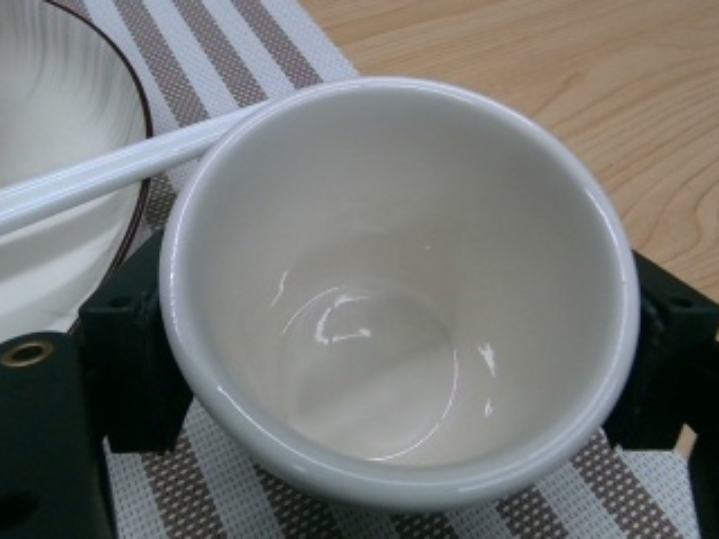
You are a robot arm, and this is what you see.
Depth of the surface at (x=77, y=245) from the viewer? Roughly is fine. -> 13 centimetres.
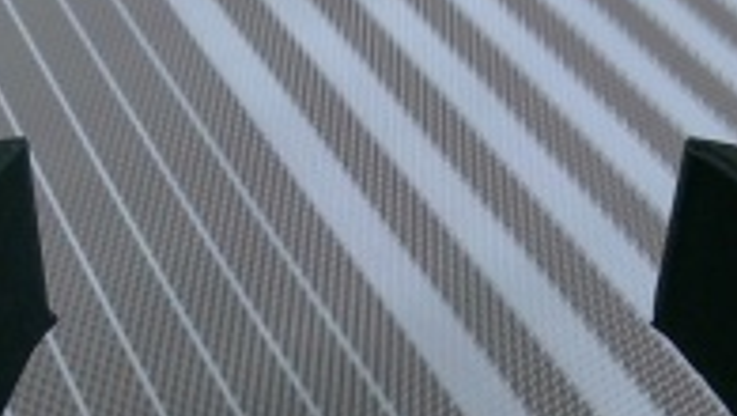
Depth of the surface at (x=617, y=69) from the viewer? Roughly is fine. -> 22 centimetres.
